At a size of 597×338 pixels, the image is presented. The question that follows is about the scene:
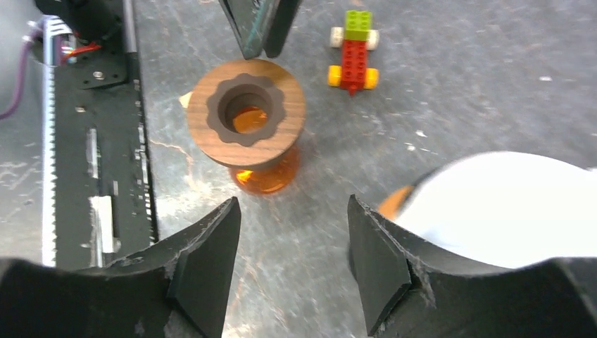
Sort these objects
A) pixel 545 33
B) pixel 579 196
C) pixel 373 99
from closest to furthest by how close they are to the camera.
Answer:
1. pixel 579 196
2. pixel 373 99
3. pixel 545 33

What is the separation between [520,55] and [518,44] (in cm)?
2.1

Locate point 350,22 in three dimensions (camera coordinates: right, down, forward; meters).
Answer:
(0.070, -0.192, 0.395)

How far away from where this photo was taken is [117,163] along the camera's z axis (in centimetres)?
38.9

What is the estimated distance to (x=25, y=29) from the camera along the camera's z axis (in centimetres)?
45.1

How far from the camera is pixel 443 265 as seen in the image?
2.74 inches

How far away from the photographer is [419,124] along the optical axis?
15.87 inches

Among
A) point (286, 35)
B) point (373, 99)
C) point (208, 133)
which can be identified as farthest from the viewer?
point (373, 99)

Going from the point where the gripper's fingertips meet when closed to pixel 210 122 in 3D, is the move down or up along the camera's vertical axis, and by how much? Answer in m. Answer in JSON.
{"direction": "up", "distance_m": 0.056}

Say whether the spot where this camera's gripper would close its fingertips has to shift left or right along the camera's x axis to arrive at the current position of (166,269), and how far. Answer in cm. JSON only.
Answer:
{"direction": "left", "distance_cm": 2.7}

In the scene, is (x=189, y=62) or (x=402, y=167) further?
(x=189, y=62)

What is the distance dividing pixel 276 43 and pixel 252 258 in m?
0.23

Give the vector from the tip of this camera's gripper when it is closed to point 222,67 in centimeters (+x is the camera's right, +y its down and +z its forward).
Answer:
(-6.4, -10.6, 11.6)

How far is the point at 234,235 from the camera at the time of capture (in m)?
0.14

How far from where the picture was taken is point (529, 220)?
0.12m

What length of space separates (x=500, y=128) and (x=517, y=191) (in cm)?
33.3

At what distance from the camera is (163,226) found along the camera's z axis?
367mm

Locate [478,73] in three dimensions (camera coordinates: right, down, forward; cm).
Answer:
(25.6, -13.6, 42.6)

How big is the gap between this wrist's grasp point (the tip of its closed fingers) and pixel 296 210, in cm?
22.4

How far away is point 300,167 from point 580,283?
0.36 metres

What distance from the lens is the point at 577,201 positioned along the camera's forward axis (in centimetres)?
12.4

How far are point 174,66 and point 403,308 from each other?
1.478ft

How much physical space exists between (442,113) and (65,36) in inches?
21.88

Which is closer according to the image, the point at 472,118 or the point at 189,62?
the point at 472,118

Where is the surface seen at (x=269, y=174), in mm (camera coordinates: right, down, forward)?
(-33, 5, 374)

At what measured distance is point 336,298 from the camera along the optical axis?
0.34 m

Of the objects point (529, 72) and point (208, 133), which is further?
point (529, 72)
